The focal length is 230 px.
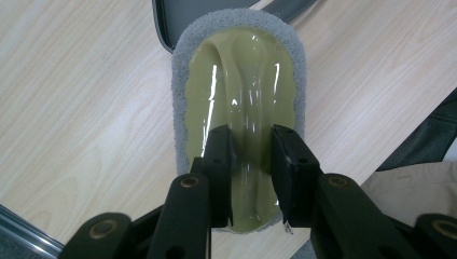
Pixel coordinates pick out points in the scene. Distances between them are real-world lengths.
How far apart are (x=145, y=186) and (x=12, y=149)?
0.138 m

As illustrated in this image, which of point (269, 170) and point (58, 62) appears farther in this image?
point (58, 62)

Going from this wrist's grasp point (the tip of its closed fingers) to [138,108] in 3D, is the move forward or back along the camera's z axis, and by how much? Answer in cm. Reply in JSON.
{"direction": "forward", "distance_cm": 12.6}

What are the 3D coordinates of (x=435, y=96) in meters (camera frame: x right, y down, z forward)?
(0.232, -0.037, 0.260)

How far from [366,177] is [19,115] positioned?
0.379 metres

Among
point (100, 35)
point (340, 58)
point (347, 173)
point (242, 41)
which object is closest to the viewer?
point (242, 41)

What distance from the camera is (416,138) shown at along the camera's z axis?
0.345m

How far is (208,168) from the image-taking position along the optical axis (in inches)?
2.95

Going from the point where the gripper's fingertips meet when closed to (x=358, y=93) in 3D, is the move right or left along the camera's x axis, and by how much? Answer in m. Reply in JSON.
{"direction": "right", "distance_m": 0.132}

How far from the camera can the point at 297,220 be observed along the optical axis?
0.081m

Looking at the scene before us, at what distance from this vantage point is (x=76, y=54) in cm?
22.6

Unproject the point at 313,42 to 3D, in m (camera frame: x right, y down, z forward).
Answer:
(0.087, -0.090, 0.241)

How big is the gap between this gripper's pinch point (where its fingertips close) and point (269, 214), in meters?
0.035

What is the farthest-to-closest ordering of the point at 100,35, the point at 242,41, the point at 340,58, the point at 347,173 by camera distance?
the point at 347,173
the point at 340,58
the point at 100,35
the point at 242,41

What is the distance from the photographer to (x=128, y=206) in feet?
0.842

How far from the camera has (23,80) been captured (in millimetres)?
226

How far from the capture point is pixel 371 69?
0.250m

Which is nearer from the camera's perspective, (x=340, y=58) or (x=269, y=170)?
(x=269, y=170)

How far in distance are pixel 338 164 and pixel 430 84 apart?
0.134 metres

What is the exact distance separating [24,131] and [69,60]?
8.6 cm

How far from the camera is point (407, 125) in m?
0.264

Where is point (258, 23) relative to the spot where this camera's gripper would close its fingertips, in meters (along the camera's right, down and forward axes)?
(0.005, -0.061, 0.005)

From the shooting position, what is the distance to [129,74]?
0.765ft

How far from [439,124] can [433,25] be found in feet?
0.588

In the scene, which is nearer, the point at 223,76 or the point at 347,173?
the point at 223,76

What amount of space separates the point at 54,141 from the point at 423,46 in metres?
0.403

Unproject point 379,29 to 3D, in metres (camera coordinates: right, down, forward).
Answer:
(0.159, -0.105, 0.243)
